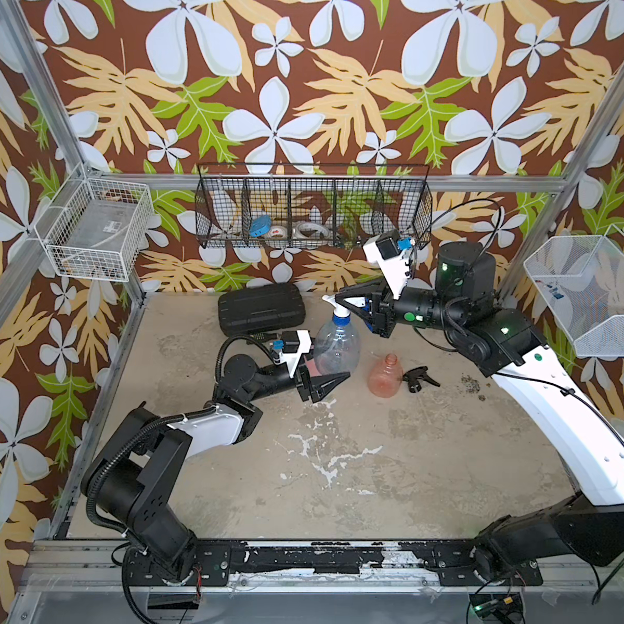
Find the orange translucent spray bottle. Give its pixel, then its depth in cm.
(385, 377), 102.1 cm
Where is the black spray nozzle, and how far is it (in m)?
(415, 376), 1.028 m
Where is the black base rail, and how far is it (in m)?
(208, 566), 0.749 m
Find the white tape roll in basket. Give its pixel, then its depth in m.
(306, 230), 0.996 m
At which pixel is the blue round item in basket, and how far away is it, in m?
(260, 226), 0.959 m
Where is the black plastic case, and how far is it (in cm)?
(264, 310), 110.7 cm
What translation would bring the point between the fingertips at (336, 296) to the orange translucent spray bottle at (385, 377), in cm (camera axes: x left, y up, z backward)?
-16.6, -17.9, -39.4
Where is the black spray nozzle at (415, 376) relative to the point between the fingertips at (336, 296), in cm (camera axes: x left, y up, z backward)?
-24.9, -17.8, -40.1
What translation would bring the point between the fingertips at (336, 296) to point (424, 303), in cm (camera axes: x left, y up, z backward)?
-11.8, -1.8, 8.3
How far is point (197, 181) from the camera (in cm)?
92.5
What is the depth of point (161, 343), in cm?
111.4
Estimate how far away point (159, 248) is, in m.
1.13
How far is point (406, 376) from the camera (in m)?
1.03
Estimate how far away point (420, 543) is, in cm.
78.6
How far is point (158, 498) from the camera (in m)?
0.47
